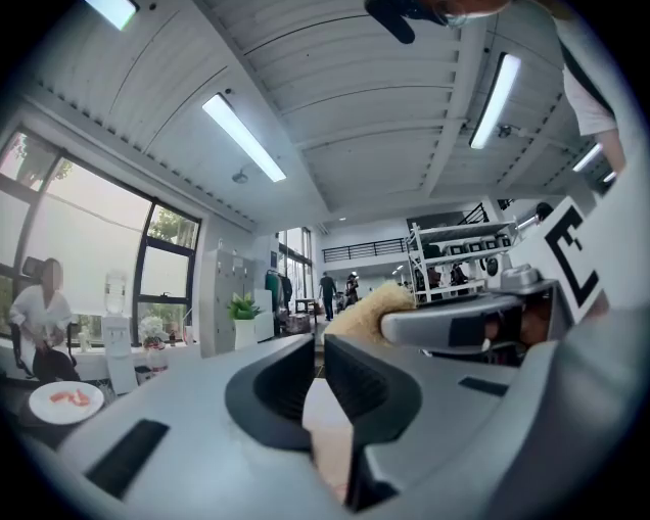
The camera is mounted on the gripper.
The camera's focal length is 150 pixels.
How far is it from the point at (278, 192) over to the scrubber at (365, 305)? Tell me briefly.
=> Close to 9.1 ft.
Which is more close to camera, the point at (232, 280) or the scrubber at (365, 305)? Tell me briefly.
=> The scrubber at (365, 305) is the nearer one.
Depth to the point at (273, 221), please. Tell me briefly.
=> I'd estimate 11.1 ft.
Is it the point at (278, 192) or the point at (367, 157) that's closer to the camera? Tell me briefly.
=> I'd say the point at (367, 157).
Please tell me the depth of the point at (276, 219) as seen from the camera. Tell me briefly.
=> The depth is 11.0 ft.
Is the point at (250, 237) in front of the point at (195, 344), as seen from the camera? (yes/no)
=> No.
